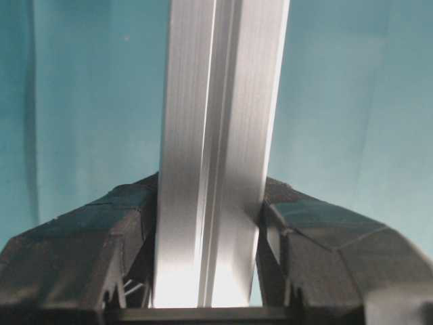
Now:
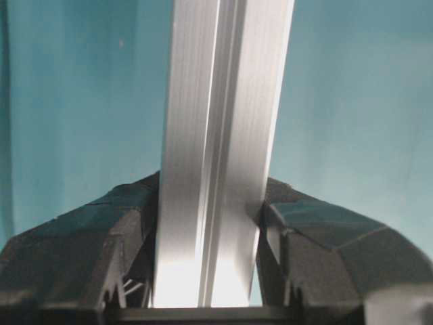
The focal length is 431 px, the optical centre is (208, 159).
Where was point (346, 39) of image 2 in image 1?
[307, 34]
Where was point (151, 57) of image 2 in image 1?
[155, 48]
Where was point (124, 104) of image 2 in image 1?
[134, 86]
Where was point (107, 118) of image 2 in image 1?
[120, 97]
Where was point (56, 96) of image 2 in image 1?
[80, 79]
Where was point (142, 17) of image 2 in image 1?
[148, 17]
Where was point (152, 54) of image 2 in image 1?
[156, 46]
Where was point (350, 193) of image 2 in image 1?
[314, 158]
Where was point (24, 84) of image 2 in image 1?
[55, 70]
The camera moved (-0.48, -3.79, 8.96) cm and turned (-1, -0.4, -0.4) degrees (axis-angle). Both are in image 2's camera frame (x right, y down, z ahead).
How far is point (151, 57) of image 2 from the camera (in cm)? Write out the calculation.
In image 1: (155, 48)
Lens distortion: small
Corrected for the turn = (155, 48) rotated by (1, 0.4, 0.4) degrees = (159, 40)
Shift in y = 40 - 57 = -17 px
Pixels from centre = 40 - 159 = -119 px
Depth = (focal length * move down - pixels from centre * move ahead) / shift = (431 * (-3.79) - (-119) * 8.96) / (-17) = (-1633.49 - (-1066.24)) / (-17) = -567.25 / (-17) = 33.4 cm
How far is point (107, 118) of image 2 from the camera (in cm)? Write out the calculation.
In image 1: (120, 97)
Lens distortion: small
Corrected for the turn = (120, 97) rotated by (1, 0.4, 0.4) degrees = (123, 89)
Shift in y = 89 - 118 = -29 px
Pixels from centre = 89 - 159 = -70 px
Depth = (focal length * move down - pixels from centre * move ahead) / shift = (431 * (-3.79) - (-70) * 8.96) / (-29) = (-1633.49 - (-627.2)) / (-29) = -1006.29 / (-29) = 34.7 cm
